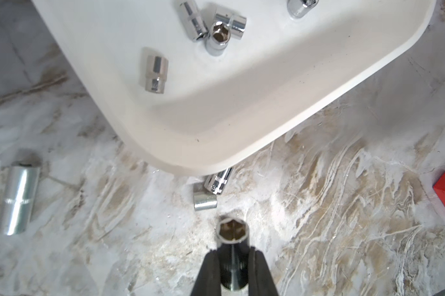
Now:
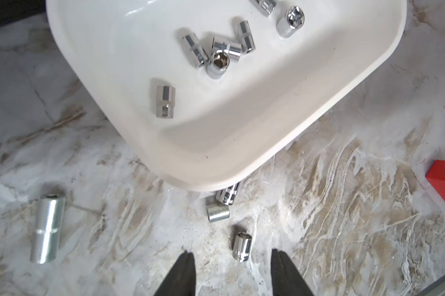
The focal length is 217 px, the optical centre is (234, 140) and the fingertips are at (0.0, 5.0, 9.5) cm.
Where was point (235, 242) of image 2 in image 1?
[221, 234]
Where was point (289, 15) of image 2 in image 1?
out of view
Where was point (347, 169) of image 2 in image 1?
[349, 170]
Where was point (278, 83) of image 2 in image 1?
[283, 68]
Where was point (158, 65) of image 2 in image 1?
[151, 33]
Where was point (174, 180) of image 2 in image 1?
[154, 159]
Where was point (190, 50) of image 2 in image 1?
[187, 19]
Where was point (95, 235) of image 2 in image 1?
[71, 211]
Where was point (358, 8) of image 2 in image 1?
out of view
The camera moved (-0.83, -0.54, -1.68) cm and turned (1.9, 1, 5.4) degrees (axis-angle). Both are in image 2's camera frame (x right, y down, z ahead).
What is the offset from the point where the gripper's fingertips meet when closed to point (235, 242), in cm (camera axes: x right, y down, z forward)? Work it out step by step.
In image 1: (221, 234)
Lens distortion: small, but non-square pixels can throw off triangulation
Depth by eye ≈ 21.2 cm
Right of the camera ≈ 0.1 cm
Down from the camera ≈ 9.4 cm
Offset = (right, down, depth) − fingertips = (0.1, 9.4, 21.2) − (0.0, 5.0, 9.5) = (0.1, 4.4, 11.7) cm
Would the fingertips close on that exact spot? no
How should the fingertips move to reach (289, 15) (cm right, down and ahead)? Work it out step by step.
In image 1: out of view, so can't triangulate
Depth by eye ≈ 20.0 cm
Right of the camera ≈ 5.0 cm
Down from the camera ≈ -10.8 cm
Offset = (right, down, depth) − fingertips = (5.0, -10.8, 20.0) − (0.0, 5.0, 9.5) = (5.0, -15.8, 10.5) cm
Would the fingertips close on that exact spot? no
